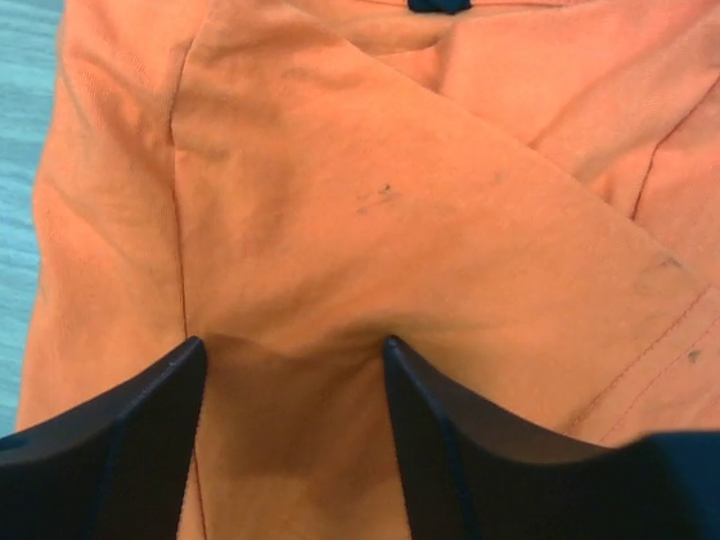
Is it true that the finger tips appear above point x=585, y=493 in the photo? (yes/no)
Yes
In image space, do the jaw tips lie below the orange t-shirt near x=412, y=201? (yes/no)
Yes
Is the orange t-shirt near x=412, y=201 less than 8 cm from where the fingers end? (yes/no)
Yes
